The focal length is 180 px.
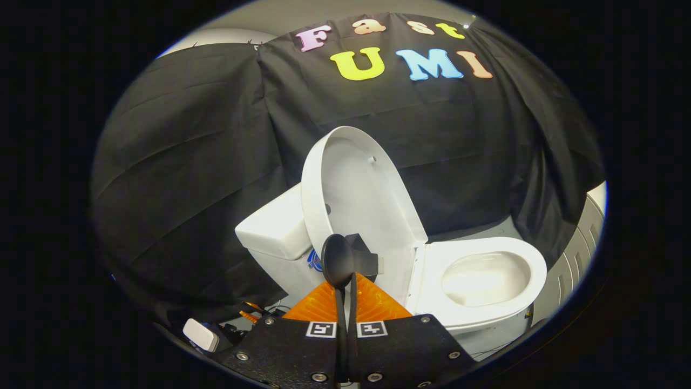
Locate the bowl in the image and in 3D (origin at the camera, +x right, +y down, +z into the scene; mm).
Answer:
(483, 278), at (396, 262, 367)

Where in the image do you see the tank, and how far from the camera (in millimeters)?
(272, 229), 181 millimeters

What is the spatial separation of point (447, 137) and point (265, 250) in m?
1.093

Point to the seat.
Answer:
[532, 275]

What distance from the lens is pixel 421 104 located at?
83.3 centimetres

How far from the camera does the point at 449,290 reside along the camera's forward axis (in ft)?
1.312

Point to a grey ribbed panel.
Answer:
(580, 245)

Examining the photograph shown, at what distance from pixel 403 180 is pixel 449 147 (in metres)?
0.374

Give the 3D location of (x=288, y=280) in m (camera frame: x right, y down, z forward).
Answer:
(-0.092, 0.132, 0.226)

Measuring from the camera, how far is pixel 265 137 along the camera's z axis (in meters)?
0.871

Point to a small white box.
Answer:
[201,334]

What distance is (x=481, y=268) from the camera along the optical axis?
372mm

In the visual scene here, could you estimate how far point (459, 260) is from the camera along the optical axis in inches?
15.53

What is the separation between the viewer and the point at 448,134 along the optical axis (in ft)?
2.853

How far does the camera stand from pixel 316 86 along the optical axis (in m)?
0.839

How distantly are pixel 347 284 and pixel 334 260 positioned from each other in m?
0.026

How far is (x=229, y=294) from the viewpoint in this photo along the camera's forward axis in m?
0.690

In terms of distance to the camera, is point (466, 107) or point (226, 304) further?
point (466, 107)

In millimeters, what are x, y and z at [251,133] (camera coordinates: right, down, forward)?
(-549, -431, 801)

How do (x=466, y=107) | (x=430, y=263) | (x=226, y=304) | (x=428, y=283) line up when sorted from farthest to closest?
1. (x=466, y=107)
2. (x=226, y=304)
3. (x=430, y=263)
4. (x=428, y=283)

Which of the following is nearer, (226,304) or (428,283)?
(428,283)

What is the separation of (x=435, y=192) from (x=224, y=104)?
54.70 inches
